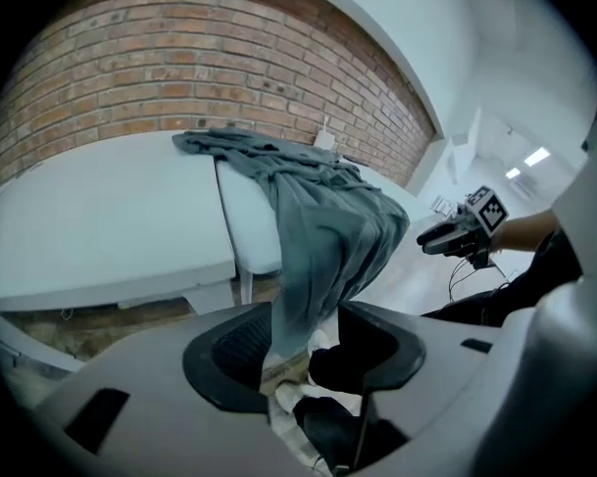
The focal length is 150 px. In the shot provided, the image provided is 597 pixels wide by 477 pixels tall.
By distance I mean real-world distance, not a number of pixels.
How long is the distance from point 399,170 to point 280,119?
136.8 centimetres

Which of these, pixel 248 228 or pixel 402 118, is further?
pixel 402 118

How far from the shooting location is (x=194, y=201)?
0.412 ft

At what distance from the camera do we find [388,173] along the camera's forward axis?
3.934 ft

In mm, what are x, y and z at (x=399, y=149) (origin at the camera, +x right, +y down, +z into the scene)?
(895, -793, 1019)

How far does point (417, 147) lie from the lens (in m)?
1.121

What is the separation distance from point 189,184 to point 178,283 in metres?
0.114

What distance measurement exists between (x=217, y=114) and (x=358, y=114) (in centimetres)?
72.6

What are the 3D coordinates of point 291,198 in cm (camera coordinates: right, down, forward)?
(-0.7, -3.9, 13.8)

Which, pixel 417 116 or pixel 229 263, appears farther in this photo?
pixel 417 116

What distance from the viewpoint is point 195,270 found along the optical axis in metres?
0.089

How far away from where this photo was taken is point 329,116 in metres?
0.592

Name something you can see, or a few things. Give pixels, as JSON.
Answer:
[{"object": "garment", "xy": [327, 227]}]

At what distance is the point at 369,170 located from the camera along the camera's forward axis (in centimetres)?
65.6

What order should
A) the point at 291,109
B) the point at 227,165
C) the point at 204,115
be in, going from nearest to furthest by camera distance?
1. the point at 227,165
2. the point at 204,115
3. the point at 291,109

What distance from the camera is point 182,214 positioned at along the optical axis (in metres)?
0.109

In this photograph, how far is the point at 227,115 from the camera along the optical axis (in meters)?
0.419

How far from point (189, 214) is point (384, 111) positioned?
1.185 meters
